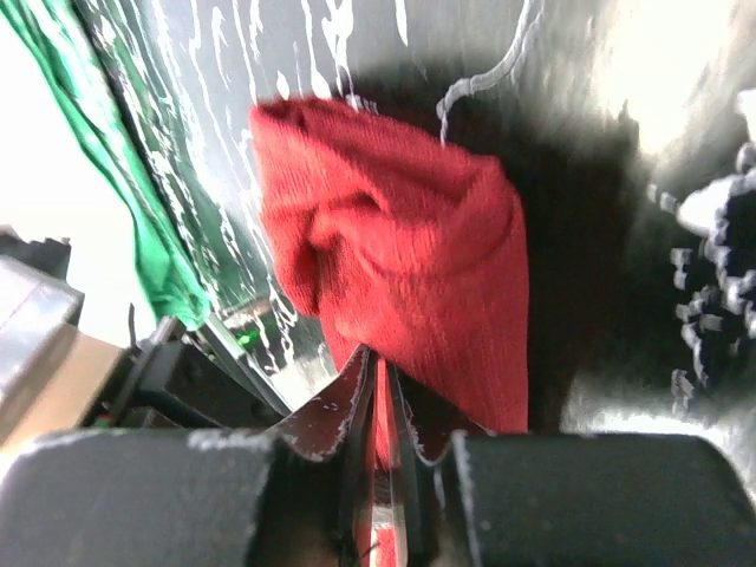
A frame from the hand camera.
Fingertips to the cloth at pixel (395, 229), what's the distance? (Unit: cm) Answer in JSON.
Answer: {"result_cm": 6.4}
